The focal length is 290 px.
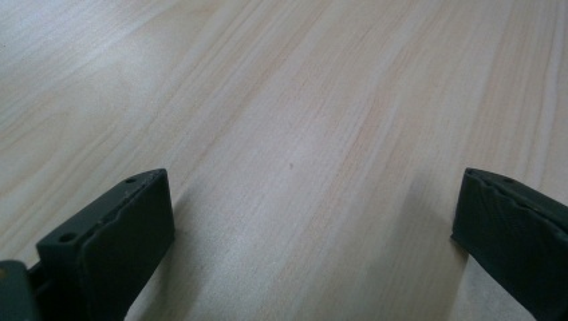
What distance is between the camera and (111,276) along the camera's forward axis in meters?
0.062

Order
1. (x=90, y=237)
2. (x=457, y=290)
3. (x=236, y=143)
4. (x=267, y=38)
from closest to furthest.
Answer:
(x=90, y=237)
(x=457, y=290)
(x=236, y=143)
(x=267, y=38)

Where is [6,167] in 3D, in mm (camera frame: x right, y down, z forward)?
(-105, 3, 109)

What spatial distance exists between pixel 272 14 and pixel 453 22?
9.2 cm

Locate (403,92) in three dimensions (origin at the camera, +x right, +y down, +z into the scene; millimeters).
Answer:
(52, -29, 126)

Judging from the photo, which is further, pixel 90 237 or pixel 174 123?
pixel 174 123

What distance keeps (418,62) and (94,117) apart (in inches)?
5.67

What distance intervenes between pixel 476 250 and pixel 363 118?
0.063m

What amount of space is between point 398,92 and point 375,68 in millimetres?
16

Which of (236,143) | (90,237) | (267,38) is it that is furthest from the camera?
(267,38)

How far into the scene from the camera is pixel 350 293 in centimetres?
9.0

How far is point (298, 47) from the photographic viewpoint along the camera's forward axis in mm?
137

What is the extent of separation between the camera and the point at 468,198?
0.078 meters

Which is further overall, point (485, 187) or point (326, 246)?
point (326, 246)

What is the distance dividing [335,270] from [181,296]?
0.161 feet

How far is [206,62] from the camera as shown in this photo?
0.133m

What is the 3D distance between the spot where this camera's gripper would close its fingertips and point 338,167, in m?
0.012

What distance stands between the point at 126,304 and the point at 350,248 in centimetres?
6.6

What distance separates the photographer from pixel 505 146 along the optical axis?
0.374 ft

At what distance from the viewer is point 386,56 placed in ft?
0.443

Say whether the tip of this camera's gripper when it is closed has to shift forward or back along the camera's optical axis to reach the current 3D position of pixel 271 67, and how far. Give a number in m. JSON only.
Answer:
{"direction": "forward", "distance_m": 0.018}

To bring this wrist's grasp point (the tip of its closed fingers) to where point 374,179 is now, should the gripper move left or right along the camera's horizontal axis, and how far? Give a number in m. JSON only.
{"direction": "right", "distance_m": 0.024}

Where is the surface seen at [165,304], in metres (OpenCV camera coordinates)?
(-0.037, 0.044, 0.089)

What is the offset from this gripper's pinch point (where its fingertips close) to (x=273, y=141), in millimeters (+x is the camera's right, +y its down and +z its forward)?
(-14, -15, 1)

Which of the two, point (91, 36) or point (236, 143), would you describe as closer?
point (236, 143)

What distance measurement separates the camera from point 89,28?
0.467 feet

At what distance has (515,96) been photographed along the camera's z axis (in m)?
0.125
